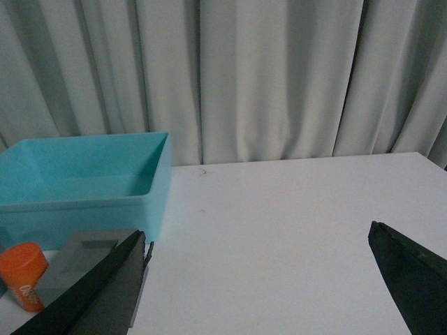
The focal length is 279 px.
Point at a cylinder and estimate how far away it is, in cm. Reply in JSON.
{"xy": [22, 274], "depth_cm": 32.9}
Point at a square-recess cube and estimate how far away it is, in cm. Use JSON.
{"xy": [80, 257], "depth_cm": 34.9}
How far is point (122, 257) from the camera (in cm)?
8.2
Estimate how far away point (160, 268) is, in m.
0.415
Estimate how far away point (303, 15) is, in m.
0.512
